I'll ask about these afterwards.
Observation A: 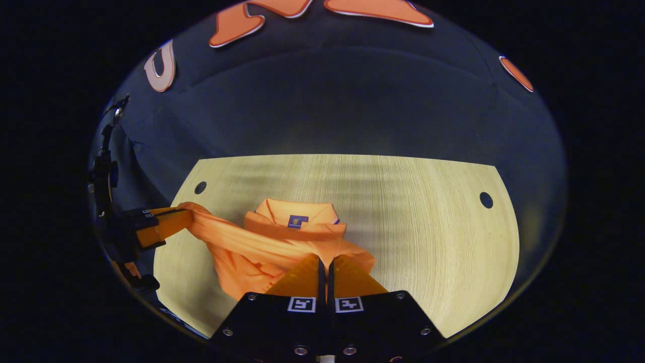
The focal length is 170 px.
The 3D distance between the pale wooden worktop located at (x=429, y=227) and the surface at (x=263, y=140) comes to 0.46 m.
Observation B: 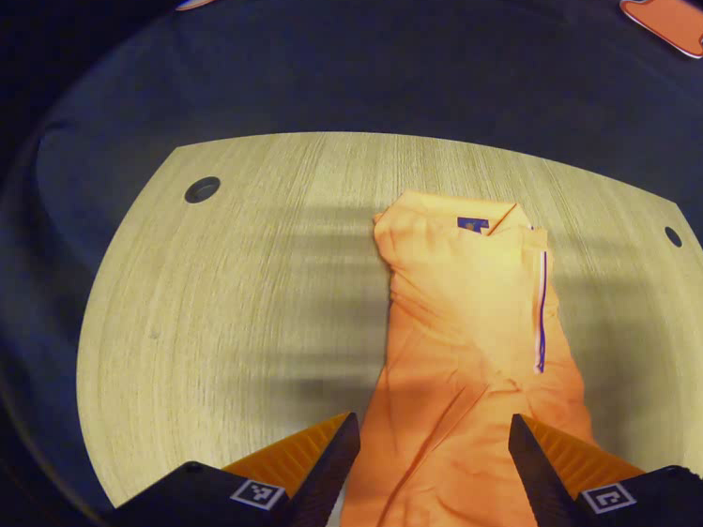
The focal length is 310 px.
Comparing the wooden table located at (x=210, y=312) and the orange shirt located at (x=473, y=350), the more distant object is the wooden table.
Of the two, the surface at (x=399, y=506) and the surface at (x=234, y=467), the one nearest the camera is the surface at (x=234, y=467).
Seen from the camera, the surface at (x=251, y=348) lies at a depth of 0.27 m.
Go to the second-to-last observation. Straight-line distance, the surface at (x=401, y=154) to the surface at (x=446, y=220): 0.21 m.
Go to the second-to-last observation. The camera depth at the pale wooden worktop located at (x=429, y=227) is 0.27 m.
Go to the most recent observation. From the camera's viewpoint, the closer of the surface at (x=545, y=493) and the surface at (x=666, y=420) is the surface at (x=545, y=493).
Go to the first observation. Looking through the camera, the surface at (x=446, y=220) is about 0.26 m away.
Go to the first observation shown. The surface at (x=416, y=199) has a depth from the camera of 0.31 m.
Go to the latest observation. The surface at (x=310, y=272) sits 0.31 m from the camera.
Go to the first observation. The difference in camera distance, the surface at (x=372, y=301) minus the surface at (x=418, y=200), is -0.25 m.
